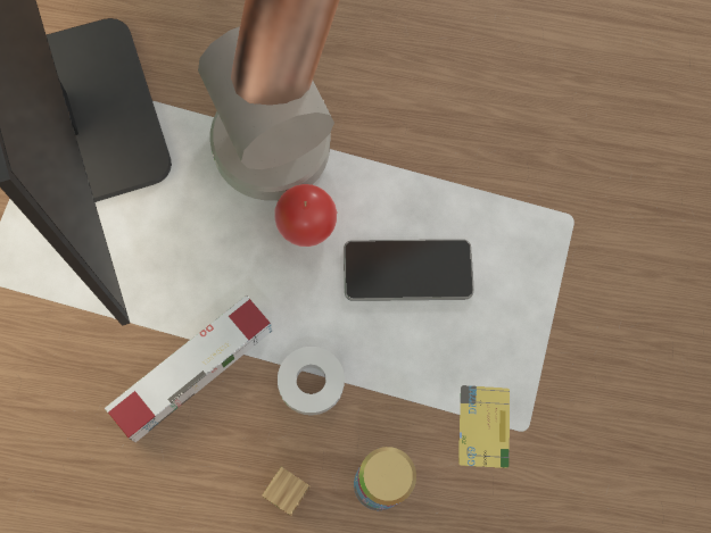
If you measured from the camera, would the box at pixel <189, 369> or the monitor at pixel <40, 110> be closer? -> monitor
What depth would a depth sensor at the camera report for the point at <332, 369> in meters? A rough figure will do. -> 0.99
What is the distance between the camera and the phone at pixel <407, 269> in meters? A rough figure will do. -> 1.04
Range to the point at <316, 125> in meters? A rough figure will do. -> 0.94
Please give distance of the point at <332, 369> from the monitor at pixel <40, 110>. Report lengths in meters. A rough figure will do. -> 0.41
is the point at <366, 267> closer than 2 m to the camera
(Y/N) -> Y
